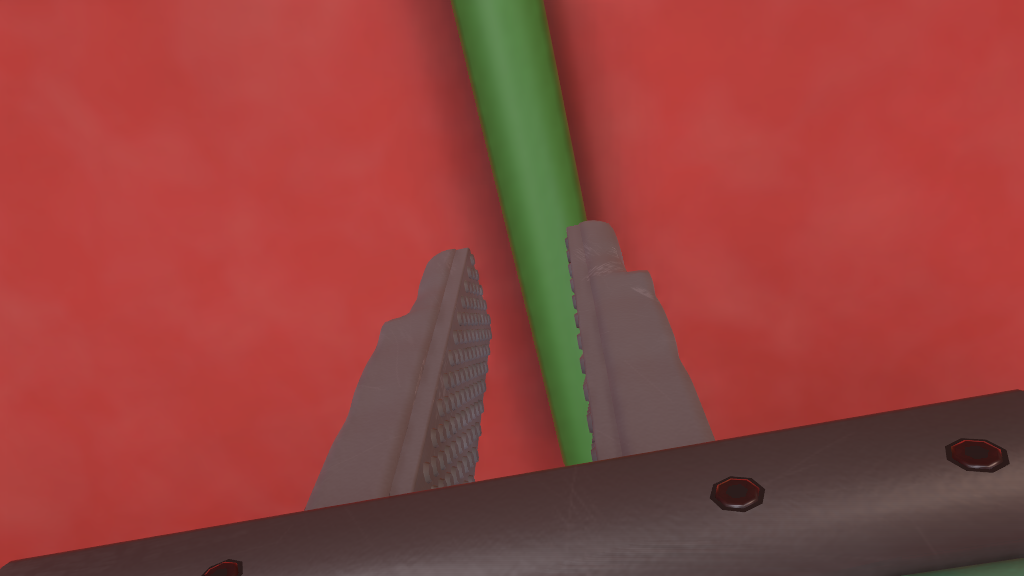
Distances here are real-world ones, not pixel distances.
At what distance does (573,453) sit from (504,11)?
0.206m

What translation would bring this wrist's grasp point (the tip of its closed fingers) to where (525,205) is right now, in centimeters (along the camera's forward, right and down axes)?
(12.0, 0.2, -3.2)

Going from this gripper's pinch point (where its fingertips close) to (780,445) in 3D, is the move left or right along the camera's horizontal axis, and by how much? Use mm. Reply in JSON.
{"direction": "right", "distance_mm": 22}

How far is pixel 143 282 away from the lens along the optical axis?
363mm

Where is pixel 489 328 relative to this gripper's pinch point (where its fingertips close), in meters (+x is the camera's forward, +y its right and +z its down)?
(0.003, -0.010, 0.013)

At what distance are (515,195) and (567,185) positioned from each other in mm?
22

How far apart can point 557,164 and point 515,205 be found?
25 millimetres

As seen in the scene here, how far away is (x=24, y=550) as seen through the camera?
0.435m

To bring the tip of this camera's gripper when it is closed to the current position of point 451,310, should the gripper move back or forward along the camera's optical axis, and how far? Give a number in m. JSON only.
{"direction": "back", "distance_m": 0.038}

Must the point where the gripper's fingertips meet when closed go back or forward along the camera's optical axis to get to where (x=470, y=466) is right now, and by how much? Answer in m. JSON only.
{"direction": "back", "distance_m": 0.053}

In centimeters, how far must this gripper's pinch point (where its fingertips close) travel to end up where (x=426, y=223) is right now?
16.9

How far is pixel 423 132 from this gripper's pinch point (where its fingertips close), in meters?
0.165

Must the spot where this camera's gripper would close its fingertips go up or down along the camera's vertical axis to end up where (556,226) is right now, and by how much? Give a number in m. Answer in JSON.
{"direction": "up", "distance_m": 0.024}

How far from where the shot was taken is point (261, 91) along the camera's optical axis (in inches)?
12.76

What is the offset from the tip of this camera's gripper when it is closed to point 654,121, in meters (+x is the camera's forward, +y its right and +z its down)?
(0.138, 0.059, -0.072)

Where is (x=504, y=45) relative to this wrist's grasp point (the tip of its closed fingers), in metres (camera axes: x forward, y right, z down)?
(0.095, -0.007, -0.091)

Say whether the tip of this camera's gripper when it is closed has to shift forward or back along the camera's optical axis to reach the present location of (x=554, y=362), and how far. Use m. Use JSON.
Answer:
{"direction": "forward", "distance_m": 0.152}

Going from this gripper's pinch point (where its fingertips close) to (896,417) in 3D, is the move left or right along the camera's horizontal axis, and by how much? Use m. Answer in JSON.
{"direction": "right", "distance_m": 0.033}

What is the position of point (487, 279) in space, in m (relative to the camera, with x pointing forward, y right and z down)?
(0.356, -0.012, -0.004)

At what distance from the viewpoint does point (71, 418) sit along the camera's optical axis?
39.6cm
